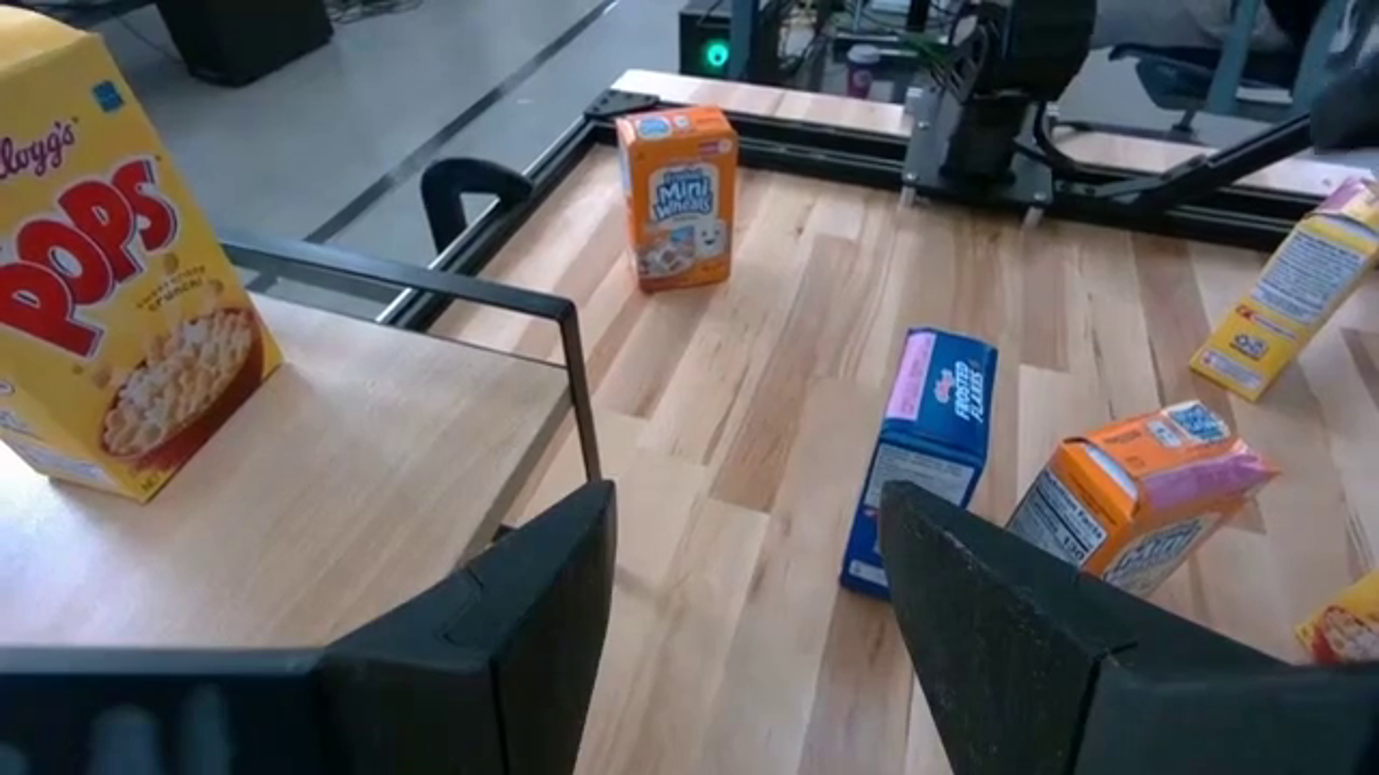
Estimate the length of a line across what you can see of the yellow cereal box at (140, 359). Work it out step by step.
Real span: about 11.9 cm
Opposite edges: (140, 106), (140, 498)
Apparent span = 498 - 106 = 392 px
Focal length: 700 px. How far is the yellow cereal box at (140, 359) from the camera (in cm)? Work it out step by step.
Depth = focal length * real span / apparent span = 700 * 11.9 / 392 = 21.2 cm
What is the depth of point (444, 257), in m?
0.546
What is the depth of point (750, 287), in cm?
54.5
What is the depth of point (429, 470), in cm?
23.4
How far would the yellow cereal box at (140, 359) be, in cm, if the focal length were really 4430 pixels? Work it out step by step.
Depth = focal length * real span / apparent span = 4430 * 11.9 / 392 = 134.5 cm
